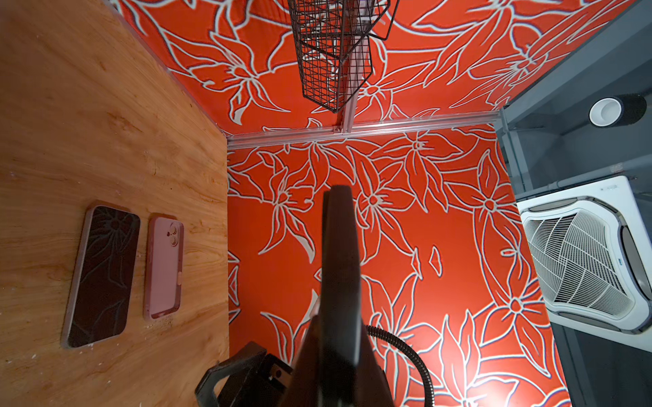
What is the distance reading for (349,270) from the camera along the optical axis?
6.7cm

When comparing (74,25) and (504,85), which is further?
(504,85)

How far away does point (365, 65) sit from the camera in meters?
0.520

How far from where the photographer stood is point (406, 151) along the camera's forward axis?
0.801 meters

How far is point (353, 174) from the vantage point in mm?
781

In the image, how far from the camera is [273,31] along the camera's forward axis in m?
0.439

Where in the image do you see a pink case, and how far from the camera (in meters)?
(164,268), 0.383 meters

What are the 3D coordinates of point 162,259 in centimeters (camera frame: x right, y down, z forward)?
(-28.3, 10.1, 38.2)

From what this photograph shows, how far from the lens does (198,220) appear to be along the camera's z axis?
20.13 inches

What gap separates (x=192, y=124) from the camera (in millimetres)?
527

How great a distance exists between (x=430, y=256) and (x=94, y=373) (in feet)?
2.451

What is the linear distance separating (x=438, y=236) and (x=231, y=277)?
0.665 metres

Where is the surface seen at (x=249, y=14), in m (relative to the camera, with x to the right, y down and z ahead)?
(-0.145, -0.300, 0.402)

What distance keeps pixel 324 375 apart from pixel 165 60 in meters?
0.607

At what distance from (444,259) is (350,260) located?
30.04 inches

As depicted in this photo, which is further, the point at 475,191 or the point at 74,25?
the point at 475,191

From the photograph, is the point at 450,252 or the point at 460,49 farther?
the point at 450,252

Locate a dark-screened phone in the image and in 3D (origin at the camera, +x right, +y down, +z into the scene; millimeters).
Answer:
(102,275), at (-277, 90, 277)

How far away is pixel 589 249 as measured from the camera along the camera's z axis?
154.0 centimetres
